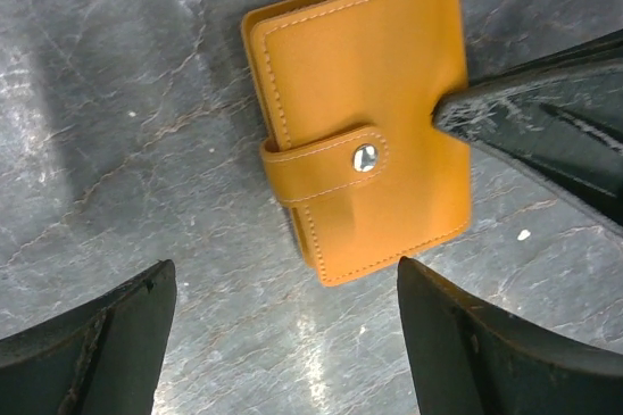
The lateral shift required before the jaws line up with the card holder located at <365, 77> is 27 millimetres right.
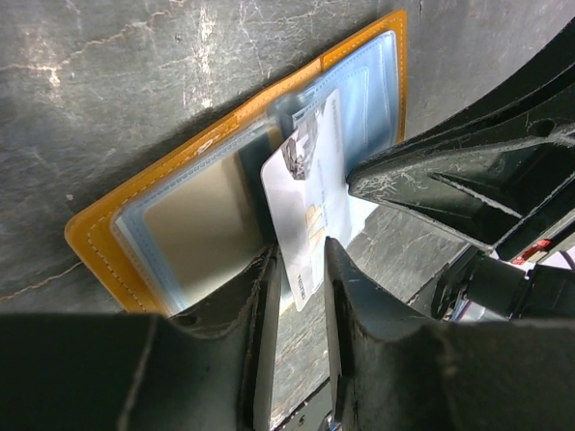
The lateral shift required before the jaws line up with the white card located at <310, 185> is 4 millimetres right.
